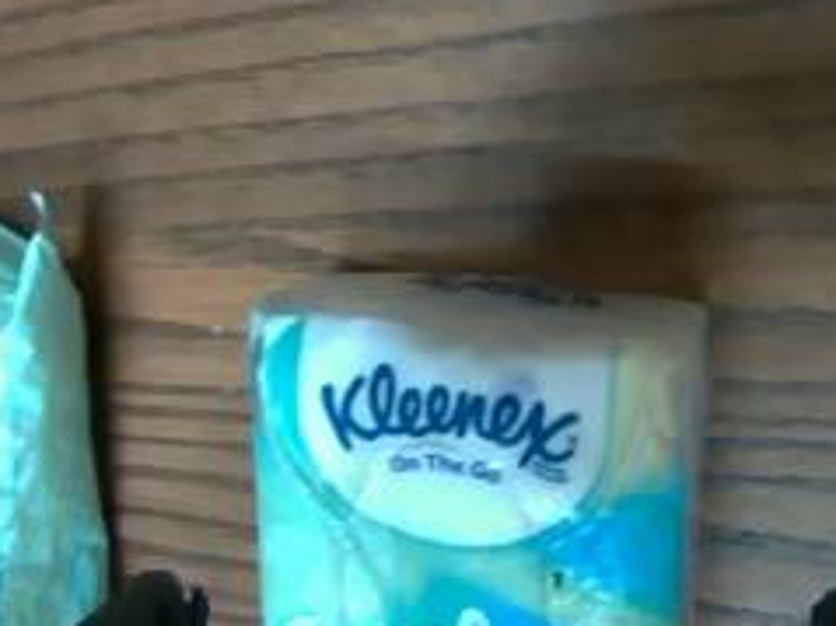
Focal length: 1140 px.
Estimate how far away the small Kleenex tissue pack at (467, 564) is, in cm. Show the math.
Physical size ≈ 4.9 cm
Endpoints: (260, 564), (687, 564)
Size in the image = 687 − 260 = 427 px
Depth = focal length × physical size / size in the image = 1140 × 4.9 / 427 = 13.1 cm
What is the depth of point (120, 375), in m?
0.170
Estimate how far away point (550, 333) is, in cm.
12.3
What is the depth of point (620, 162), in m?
0.146
